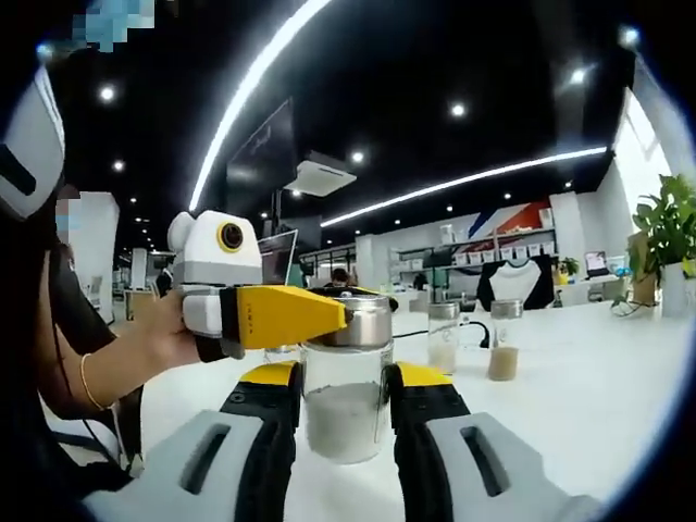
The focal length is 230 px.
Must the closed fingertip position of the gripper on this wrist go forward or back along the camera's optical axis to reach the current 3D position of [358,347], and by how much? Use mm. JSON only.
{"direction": "back", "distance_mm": 36}

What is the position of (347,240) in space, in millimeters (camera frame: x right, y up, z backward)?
(44, 526, -5998)

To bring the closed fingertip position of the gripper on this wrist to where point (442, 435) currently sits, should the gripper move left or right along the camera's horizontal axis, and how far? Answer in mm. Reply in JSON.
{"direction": "right", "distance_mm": 18}

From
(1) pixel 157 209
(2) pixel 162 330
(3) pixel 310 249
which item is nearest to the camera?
(2) pixel 162 330

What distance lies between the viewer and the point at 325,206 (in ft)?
16.995

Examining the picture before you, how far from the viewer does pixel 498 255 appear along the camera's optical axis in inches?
160.47

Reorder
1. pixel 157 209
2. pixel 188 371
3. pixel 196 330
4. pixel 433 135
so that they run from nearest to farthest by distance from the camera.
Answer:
pixel 196 330
pixel 188 371
pixel 433 135
pixel 157 209

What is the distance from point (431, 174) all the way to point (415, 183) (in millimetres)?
404

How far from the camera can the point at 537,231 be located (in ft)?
11.128

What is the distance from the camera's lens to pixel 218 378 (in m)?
0.309

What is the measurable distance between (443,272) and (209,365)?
12.760 feet

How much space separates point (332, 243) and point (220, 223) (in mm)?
5887

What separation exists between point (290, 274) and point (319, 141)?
80.97 inches

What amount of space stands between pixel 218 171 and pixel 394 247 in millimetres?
4366

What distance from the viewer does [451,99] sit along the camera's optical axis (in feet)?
6.607

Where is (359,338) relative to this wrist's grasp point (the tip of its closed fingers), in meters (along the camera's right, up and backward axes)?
(-0.006, 0.023, 0.036)

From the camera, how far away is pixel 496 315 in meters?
0.279

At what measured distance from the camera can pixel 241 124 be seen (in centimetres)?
234.3

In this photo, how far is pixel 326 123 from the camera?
8.447 feet

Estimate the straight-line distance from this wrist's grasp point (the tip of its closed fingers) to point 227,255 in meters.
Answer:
0.129

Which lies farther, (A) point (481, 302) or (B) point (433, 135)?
(B) point (433, 135)

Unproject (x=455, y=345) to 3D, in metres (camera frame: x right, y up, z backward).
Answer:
(0.180, -0.139, -0.331)

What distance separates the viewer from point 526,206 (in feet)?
12.298

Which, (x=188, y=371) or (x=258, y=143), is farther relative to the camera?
(x=258, y=143)

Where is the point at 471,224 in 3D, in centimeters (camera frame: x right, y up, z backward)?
(299.2, 86.8, -485.2)

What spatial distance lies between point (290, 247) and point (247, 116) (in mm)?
2461
